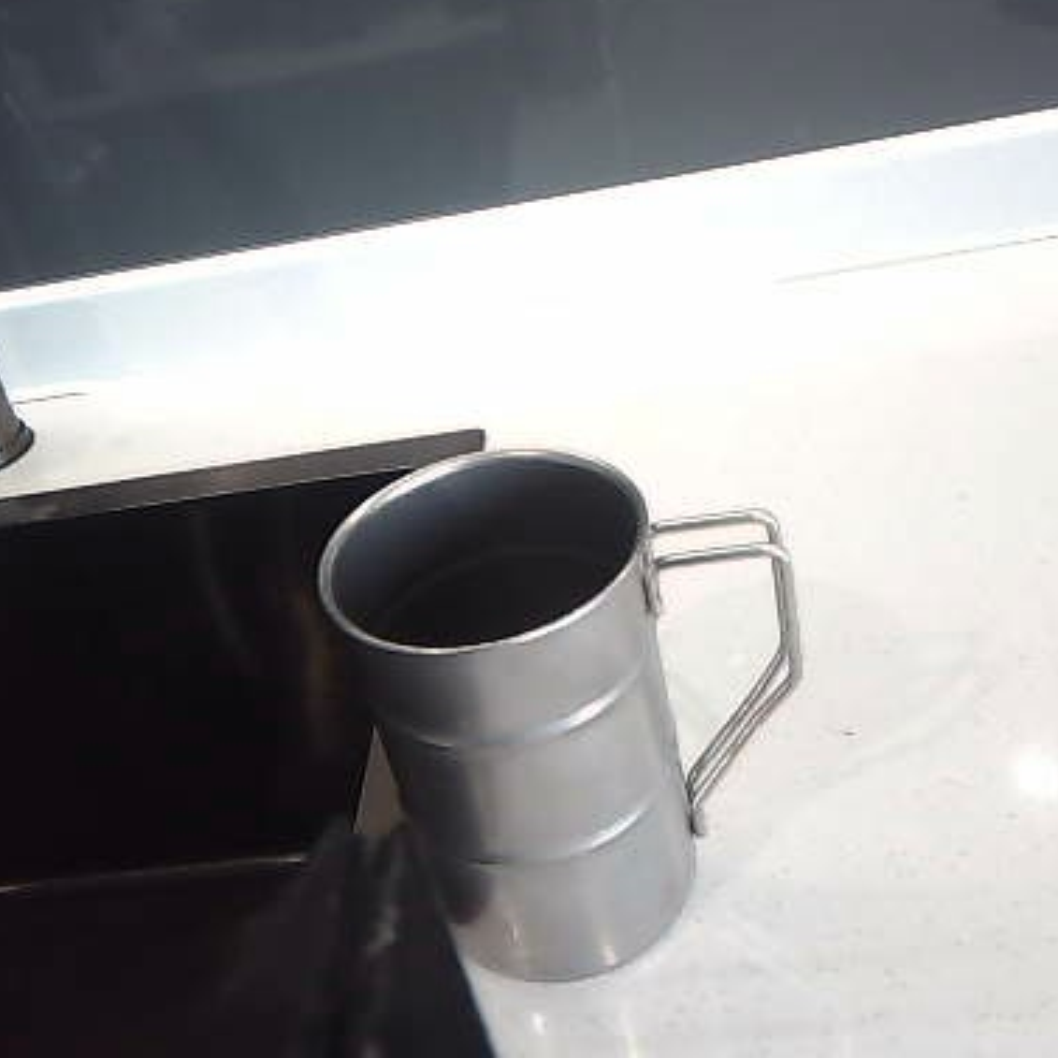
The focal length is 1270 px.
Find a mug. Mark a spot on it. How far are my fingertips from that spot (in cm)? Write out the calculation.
Where the fingertips would meet: pixel (376, 877), depth ~ 9.6 cm
Mug: pixel (489, 587), depth ~ 32.6 cm
Forward = object depth - fingertip depth = 32.6 - 9.6 = 23.0 cm
Right of the fingertips ~ 0.7 cm
Down from the fingertips ~ 1.6 cm
Total distance = sqrt(forward**2 + right**2 + down**2) = sqrt(23.0**2 + 0.7**2 + 1.6**2) = 23.1 cm
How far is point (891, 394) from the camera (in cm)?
50.2
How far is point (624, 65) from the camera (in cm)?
58.5
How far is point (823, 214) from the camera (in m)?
0.590
